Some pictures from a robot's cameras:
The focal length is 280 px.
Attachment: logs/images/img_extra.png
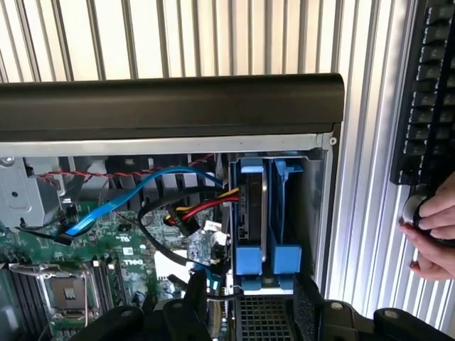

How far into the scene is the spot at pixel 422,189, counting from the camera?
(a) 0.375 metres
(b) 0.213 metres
a
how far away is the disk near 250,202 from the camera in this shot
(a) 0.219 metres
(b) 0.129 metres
a
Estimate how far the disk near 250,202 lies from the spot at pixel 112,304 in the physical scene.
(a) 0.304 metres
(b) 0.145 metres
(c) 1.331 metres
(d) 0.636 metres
a
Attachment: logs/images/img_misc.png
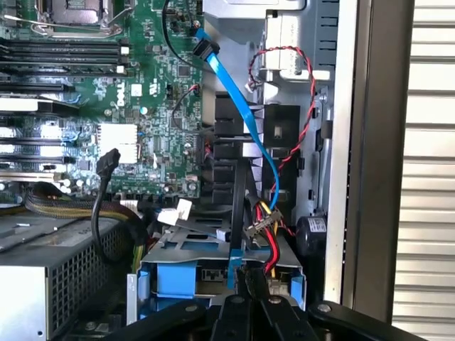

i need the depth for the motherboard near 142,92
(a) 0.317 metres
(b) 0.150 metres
a
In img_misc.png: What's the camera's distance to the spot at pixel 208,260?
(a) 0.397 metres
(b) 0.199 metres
b
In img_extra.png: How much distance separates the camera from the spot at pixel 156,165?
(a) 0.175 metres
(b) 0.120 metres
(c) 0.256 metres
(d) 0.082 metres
c
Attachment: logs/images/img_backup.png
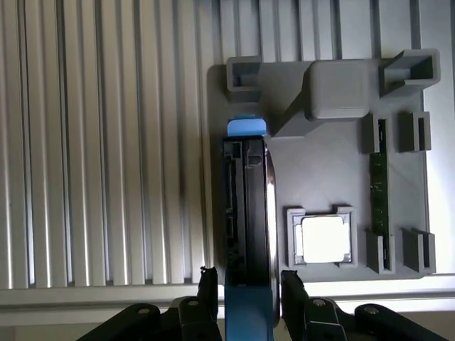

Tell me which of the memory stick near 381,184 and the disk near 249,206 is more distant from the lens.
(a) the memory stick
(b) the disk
a
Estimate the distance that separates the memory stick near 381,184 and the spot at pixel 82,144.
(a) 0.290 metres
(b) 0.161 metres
a
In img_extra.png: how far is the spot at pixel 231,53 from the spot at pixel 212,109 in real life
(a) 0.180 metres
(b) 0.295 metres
a
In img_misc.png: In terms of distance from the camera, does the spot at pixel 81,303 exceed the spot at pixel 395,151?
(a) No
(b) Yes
b
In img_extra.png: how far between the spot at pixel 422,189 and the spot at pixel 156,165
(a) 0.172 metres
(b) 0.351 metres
b
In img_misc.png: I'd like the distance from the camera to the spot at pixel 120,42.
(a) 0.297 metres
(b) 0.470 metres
a
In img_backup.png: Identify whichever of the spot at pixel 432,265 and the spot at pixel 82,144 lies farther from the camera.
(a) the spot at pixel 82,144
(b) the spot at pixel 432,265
a
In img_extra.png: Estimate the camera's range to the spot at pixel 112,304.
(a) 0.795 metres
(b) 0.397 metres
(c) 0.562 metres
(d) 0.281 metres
b
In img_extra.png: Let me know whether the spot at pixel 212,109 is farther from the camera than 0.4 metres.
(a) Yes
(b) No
b
